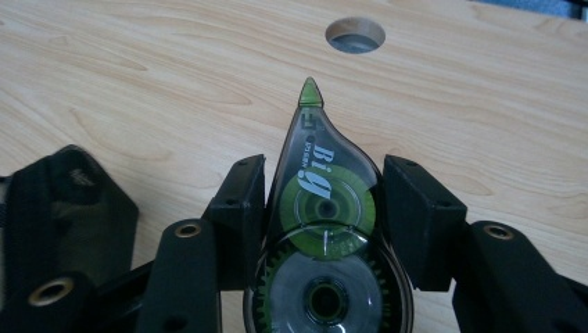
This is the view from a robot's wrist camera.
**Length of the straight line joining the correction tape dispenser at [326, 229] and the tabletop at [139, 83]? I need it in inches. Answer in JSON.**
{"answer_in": 8.6}

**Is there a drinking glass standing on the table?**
No, there isn't one.

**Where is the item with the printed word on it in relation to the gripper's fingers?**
It is between the two gripper fingers.

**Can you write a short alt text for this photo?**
A black robot gripper holds a clear and green correction tape dispenser above a light wood-look table.

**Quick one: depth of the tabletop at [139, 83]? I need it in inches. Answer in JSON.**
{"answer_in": 9.3}

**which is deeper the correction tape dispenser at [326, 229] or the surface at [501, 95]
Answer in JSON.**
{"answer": "surface at [501, 95]"}

